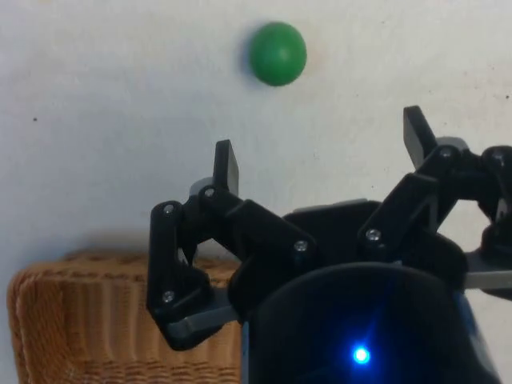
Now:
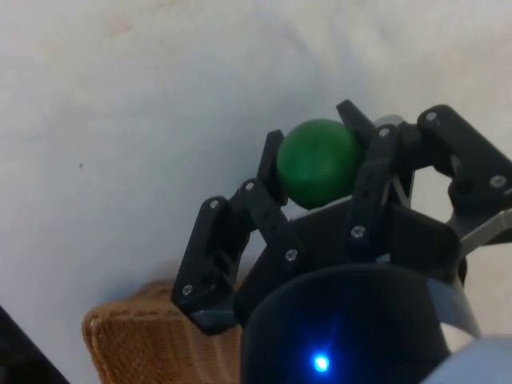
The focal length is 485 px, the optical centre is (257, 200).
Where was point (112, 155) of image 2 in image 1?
[71, 116]
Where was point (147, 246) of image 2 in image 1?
[84, 212]
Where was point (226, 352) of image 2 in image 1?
[138, 327]
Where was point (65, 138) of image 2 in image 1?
[25, 91]
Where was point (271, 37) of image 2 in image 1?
[249, 34]
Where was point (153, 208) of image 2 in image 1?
[100, 174]
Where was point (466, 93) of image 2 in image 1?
[388, 110]
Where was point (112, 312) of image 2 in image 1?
[46, 272]
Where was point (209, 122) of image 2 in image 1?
[176, 99]
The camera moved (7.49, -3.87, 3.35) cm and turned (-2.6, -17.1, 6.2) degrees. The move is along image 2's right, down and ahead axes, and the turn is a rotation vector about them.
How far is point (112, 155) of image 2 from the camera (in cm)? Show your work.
Match in image 1: (71, 116)
Lens distortion: small
With the camera's turn undone = (71, 116) rotated by (2.6, 17.1, -6.2) degrees = (215, 111)
Parallax in x = 215 - 112 = 103 px
Pixels from centre = 215 - 257 = -42 px
Depth = (focal length · move right - pixels from centre · move ahead) / parallax = (485 · 7.49 - (-42) · 3.35) / 103 = (3632.65 - (-140.7)) / 103 = 3773.35 / 103 = 36.6 cm
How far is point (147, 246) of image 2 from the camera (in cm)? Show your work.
Match in image 1: (84, 212)
Lens distortion: small
With the camera's turn undone = (84, 212) rotated by (2.6, 17.1, -6.2) degrees = (236, 200)
Parallax in x = 236 - 147 = 89 px
Pixels from centre = 236 - 257 = -21 px
Depth = (focal length · move right - pixels from centre · move ahead) / parallax = (485 · 7.49 - (-21) · 3.35) / 89 = (3632.65 - (-70.35)) / 89 = 3703 / 89 = 41.6 cm
